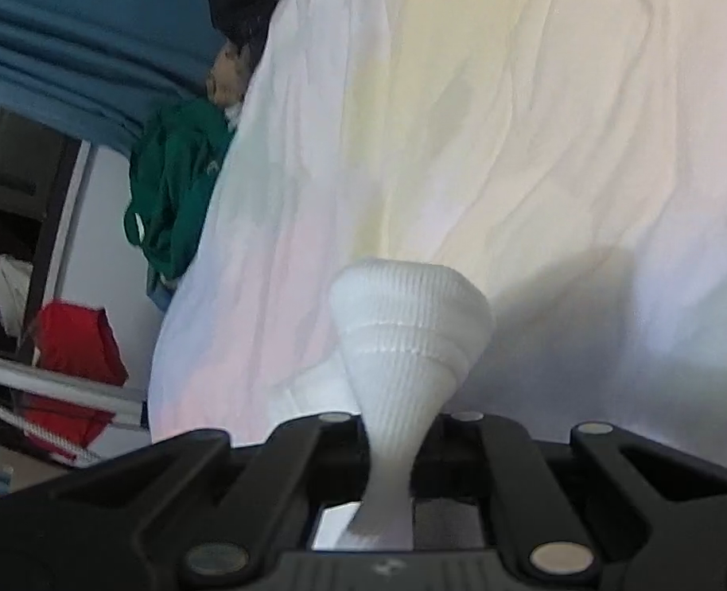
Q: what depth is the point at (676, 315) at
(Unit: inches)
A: 6.4 inches or so.
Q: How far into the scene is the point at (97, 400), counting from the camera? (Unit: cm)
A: Roughly 117.5 centimeters.
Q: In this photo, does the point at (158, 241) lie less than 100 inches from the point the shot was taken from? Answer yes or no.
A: yes
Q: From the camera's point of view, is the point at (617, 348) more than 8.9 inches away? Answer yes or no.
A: no
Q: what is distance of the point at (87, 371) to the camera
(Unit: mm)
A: Somewhere near 1345 millimeters.
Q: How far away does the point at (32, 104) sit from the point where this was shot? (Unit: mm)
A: It's 1340 millimeters away.
